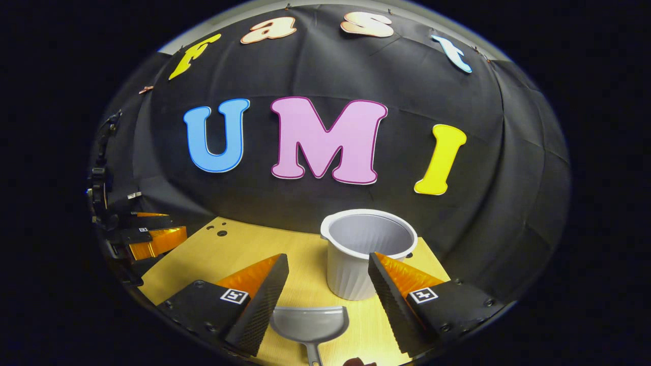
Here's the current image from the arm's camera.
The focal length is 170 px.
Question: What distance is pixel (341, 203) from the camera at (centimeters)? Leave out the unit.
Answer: 57.0

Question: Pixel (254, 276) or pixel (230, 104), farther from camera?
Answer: pixel (230, 104)

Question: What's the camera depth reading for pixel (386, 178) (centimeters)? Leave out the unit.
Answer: 52.8

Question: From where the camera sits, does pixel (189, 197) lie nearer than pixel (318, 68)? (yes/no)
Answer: No.

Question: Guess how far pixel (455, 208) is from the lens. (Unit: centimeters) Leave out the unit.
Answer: 55.7

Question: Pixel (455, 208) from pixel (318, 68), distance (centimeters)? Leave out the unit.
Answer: 82.5

